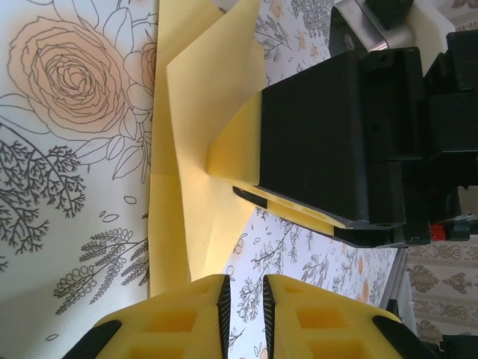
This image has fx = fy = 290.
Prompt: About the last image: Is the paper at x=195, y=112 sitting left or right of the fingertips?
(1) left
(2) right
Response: 1

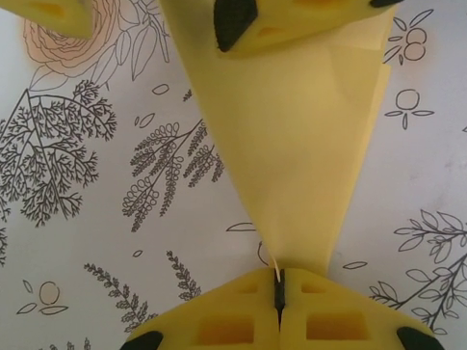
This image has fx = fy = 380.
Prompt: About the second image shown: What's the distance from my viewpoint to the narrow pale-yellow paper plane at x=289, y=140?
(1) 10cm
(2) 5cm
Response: 1

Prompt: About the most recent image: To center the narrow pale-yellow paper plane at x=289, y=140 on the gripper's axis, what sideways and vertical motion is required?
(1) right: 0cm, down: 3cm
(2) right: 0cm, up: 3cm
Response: 2

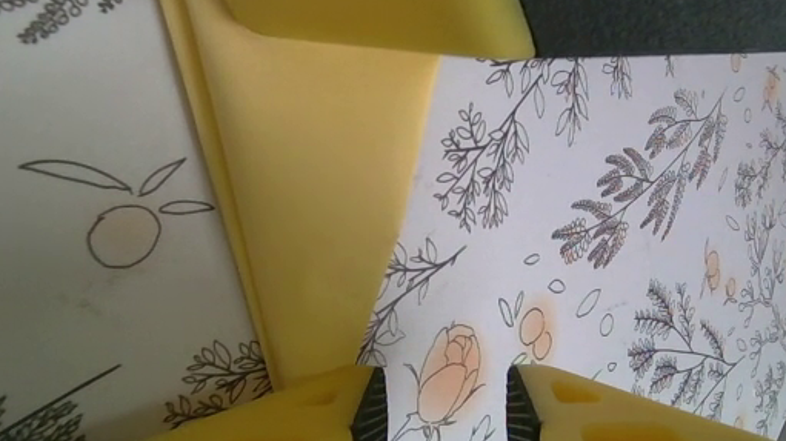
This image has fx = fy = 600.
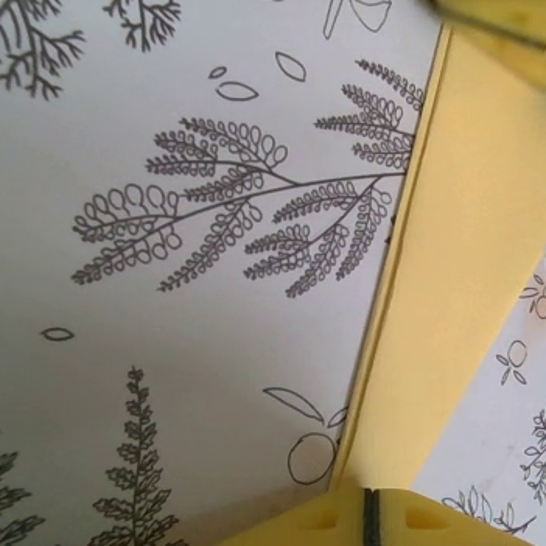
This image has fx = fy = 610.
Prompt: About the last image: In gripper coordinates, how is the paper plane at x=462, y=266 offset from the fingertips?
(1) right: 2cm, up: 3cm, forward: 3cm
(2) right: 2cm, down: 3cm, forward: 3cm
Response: 1

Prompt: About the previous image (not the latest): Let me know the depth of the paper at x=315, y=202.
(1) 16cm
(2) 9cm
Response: 2

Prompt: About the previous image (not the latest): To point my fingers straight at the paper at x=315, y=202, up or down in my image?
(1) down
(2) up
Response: 2

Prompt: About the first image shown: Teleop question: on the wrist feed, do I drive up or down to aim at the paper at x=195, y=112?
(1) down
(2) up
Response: 2

